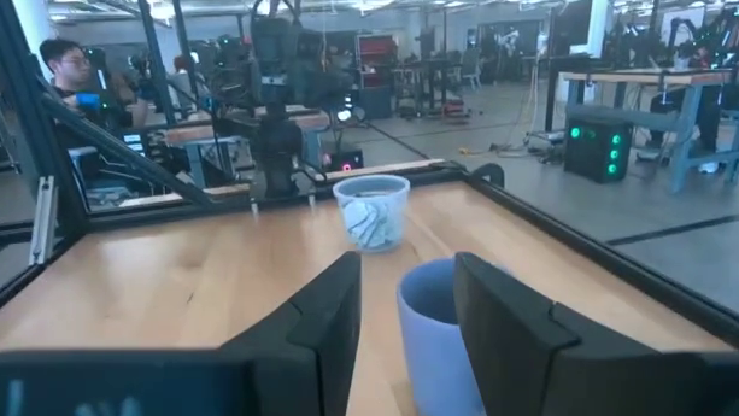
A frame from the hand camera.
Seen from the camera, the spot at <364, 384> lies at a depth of 0.3 meters.
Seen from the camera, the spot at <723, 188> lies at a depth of 2.8 meters.
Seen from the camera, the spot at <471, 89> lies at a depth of 4.8 meters.
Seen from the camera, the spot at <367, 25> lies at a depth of 4.4 meters.
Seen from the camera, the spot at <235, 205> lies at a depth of 0.7 meters.
